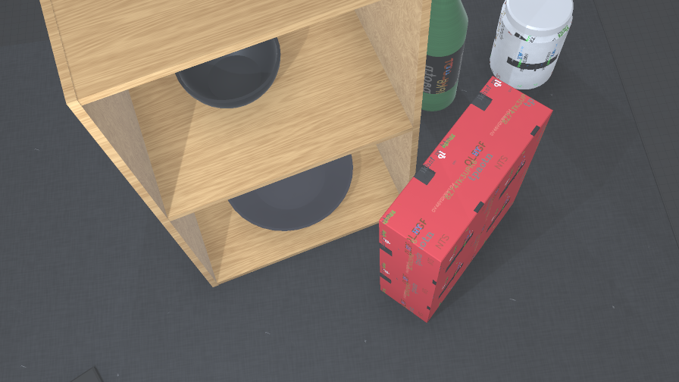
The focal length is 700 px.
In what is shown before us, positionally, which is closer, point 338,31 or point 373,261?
point 338,31

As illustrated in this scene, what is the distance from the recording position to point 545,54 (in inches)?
31.16

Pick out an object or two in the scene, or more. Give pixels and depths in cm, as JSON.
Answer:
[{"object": "box", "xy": [458, 197], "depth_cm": 58.3}, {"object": "jar", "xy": [530, 41], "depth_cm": 77.0}]

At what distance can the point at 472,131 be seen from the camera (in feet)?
1.993

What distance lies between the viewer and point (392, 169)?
2.602 feet

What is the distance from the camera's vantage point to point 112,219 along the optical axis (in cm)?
82.4

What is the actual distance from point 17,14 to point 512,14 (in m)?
1.458

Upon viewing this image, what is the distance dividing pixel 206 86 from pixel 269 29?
0.224 m

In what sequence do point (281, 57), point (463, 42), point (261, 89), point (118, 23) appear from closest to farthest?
point (118, 23), point (261, 89), point (281, 57), point (463, 42)

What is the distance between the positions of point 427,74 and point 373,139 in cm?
20.1

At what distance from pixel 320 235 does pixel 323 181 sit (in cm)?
6.5

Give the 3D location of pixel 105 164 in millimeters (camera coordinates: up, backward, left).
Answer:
(32, -854, 285)

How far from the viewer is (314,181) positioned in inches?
32.15

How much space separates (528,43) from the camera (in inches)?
30.44

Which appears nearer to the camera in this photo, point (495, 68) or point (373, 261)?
point (373, 261)

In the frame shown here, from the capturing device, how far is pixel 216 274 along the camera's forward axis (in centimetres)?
78.1

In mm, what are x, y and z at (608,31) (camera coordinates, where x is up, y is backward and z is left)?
(378, -1656, -636)

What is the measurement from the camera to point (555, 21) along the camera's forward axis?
755mm
